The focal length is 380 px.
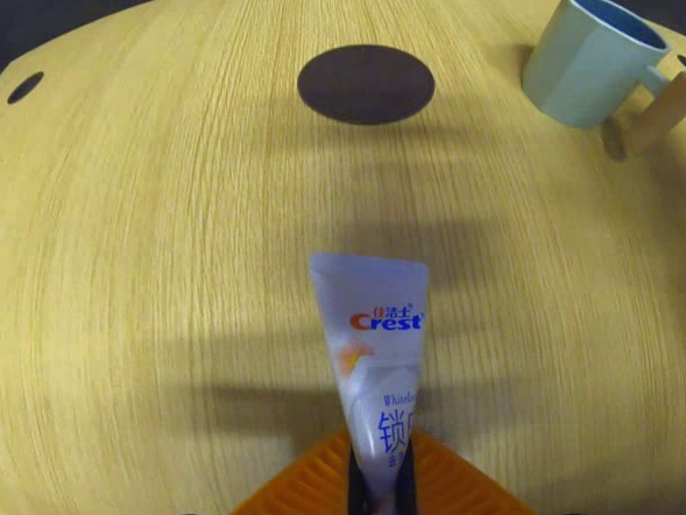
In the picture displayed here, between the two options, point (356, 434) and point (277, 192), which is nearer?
point (356, 434)

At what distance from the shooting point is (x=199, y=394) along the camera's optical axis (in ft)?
0.514

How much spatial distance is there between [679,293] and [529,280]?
0.115 m

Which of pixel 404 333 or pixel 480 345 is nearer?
pixel 404 333

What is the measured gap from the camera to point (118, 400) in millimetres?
156

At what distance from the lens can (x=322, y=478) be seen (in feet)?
0.308

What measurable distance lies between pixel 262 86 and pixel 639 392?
0.998 feet

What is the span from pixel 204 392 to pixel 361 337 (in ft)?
0.330

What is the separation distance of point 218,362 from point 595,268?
0.201 metres

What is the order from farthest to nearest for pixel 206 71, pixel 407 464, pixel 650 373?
pixel 206 71 → pixel 650 373 → pixel 407 464

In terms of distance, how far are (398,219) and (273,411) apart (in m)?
0.118

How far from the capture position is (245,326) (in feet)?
0.541

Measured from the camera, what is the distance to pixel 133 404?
155mm

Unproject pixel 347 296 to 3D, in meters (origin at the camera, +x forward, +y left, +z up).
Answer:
(0.103, -0.001, -0.012)

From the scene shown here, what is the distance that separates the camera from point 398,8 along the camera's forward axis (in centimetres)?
23.8

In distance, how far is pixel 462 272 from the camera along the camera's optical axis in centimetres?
16.8

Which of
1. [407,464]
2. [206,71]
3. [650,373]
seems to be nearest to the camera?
[407,464]

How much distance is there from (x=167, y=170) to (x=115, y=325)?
102mm

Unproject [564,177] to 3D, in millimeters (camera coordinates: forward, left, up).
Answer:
(185, -127, 55)

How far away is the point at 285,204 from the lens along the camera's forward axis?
182 mm

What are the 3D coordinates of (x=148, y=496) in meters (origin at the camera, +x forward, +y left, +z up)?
(0.140, 0.110, -0.142)

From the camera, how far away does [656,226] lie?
172 millimetres

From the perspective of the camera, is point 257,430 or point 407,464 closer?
point 407,464
